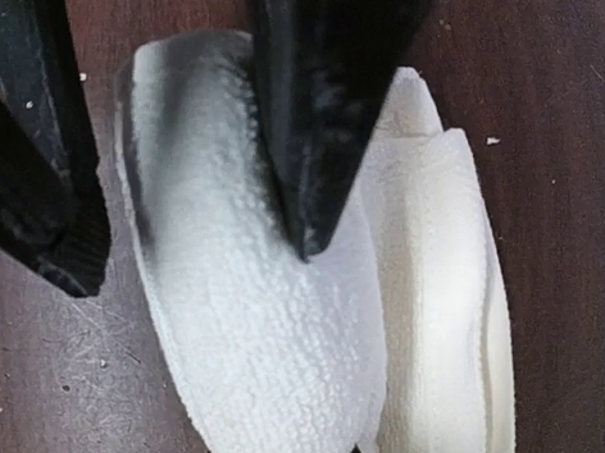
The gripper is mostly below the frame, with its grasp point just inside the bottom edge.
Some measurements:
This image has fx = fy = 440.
Q: lateral offset of the cream-white terry towel at pixel (348, 378) from the end effector's fingertips.
right by 0.9 cm
Looking through the gripper camera, what's the vertical distance between the gripper's aim line and the cream-white terry towel at pixel (348, 378)?
[A] down by 3.8 cm [B] up by 3.8 cm
B
The cream-white terry towel at pixel (348, 378) is how far from the camera?
[A] 6.5 cm [B] 13.5 cm
A
